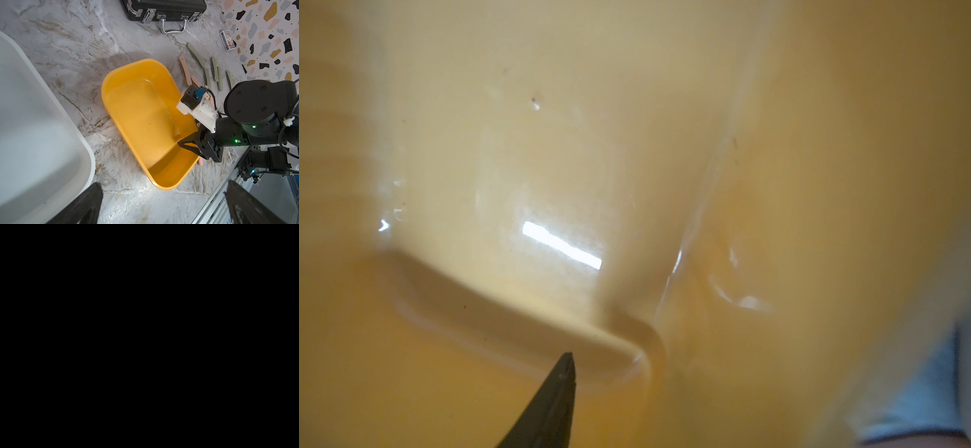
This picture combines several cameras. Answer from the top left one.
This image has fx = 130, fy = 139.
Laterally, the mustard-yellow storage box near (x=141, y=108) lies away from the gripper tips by 5.3 centimeters to the left.
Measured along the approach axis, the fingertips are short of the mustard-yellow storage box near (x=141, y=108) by 21.9 centimeters.
